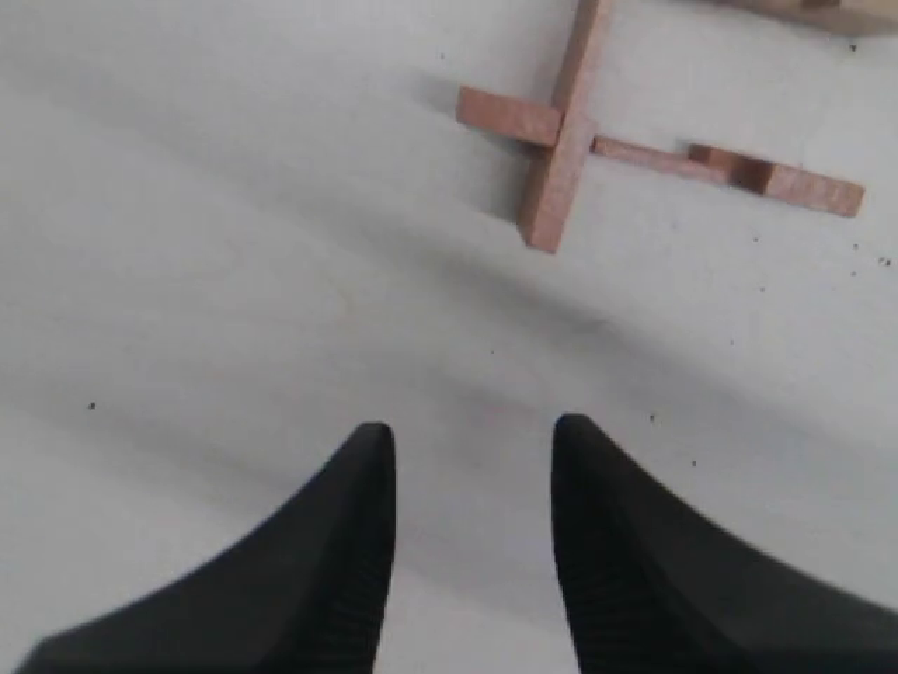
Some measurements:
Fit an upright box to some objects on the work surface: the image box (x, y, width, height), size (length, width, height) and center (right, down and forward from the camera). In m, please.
wooden block: [689, 145, 177, 73]; [0.026, 0.006, 0.023]; [0.063, -0.031, 0.136] m
wooden block: [519, 115, 79, 138]; [0.025, 0.008, 0.019]; [0.020, -0.032, 0.139] m

